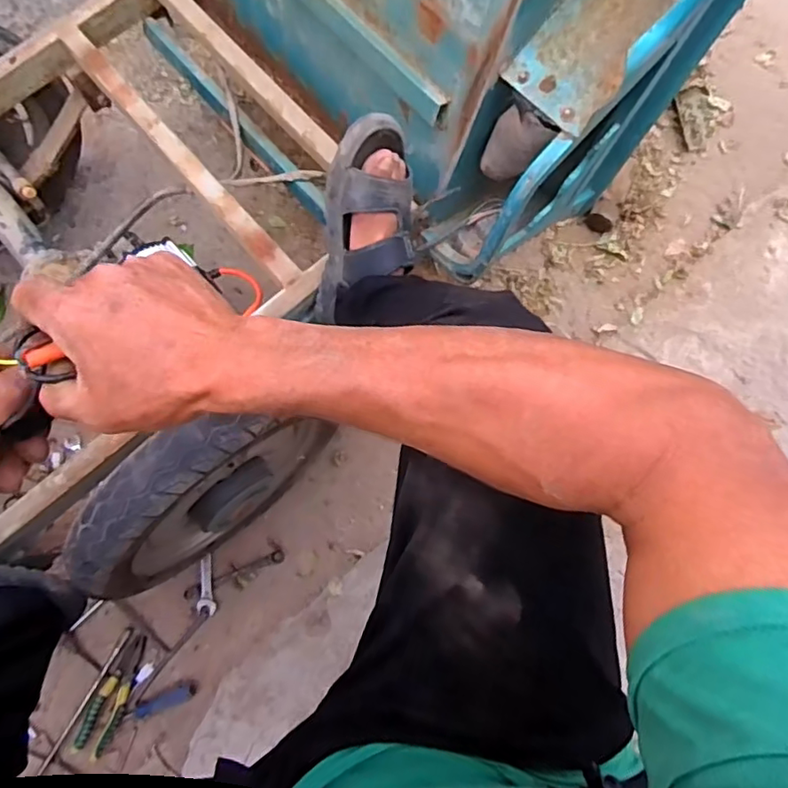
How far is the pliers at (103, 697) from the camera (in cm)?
96.1
